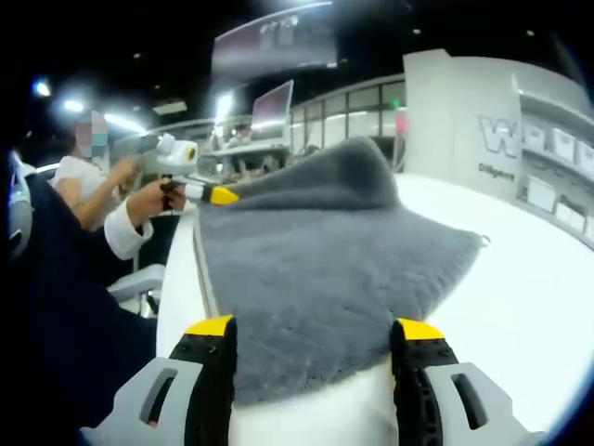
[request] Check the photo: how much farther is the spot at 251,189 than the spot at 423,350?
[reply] About 263 millimetres
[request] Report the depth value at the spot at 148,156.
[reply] About 3095 millimetres
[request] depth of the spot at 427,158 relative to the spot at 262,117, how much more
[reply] About 1480 millimetres
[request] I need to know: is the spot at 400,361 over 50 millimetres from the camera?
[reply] Yes
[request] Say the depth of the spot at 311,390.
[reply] About 76 millimetres
